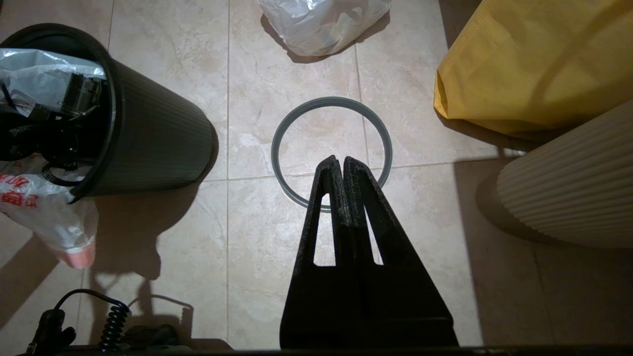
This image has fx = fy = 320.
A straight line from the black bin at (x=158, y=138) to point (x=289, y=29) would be 347 mm long.
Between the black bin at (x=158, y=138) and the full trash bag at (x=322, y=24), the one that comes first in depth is the black bin.
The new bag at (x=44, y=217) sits 394 mm from the camera.
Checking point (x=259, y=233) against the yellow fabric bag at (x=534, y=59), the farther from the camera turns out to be point (x=259, y=233).
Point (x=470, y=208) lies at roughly 646 mm from the camera.
